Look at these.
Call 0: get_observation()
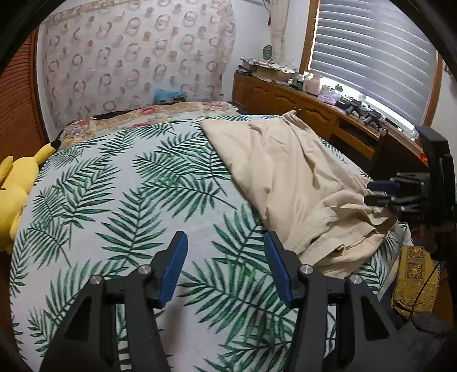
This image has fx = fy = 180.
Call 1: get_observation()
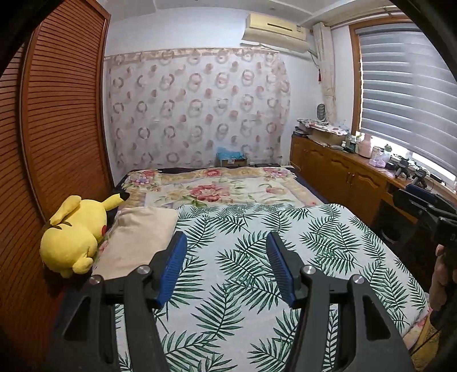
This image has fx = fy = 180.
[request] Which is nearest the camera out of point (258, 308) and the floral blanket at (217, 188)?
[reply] point (258, 308)
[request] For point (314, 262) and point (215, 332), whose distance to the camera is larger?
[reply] point (314, 262)
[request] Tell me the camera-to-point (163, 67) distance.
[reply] approx. 155.1 cm
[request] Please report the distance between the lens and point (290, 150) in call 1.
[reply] approx. 231.6 cm
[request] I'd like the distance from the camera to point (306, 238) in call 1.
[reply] approx. 38.7 cm
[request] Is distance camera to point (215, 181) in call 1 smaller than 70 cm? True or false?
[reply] false
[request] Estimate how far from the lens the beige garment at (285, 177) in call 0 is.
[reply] approx. 23.6 cm
